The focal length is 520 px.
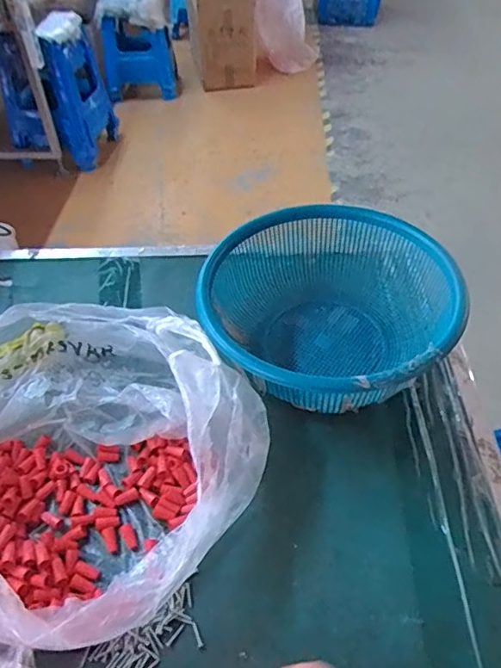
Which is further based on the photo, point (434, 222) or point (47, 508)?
point (434, 222)

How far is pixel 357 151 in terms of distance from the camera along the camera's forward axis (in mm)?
2531

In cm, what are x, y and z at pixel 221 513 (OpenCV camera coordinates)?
(-2.6, 16.2, 47.1)

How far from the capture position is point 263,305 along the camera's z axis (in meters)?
0.676

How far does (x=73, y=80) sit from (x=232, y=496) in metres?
2.316

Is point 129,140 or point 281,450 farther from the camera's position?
point 129,140

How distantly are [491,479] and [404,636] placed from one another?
0.597 ft

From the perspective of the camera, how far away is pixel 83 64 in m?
2.318

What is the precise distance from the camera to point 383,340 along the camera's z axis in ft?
2.150

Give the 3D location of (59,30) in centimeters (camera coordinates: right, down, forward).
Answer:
(-78.5, -125.0, 215.3)

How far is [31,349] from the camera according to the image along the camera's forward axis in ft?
1.925

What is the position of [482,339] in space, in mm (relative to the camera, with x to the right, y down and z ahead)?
(839, 20, 1890)

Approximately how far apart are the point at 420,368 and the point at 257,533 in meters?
0.220

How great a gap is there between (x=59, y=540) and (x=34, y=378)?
17.2 cm

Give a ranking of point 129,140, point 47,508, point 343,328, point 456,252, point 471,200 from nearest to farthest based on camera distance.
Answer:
1. point 47,508
2. point 343,328
3. point 456,252
4. point 471,200
5. point 129,140

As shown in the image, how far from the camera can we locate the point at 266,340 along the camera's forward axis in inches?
26.22

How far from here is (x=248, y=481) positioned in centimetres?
49.7

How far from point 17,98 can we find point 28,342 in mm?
2219

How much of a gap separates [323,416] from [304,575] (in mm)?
166

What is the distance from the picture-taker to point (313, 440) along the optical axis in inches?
21.94

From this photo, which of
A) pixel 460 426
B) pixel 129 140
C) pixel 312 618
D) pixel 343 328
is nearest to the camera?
pixel 312 618

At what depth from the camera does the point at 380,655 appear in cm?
43.3

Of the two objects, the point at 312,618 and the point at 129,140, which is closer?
the point at 312,618
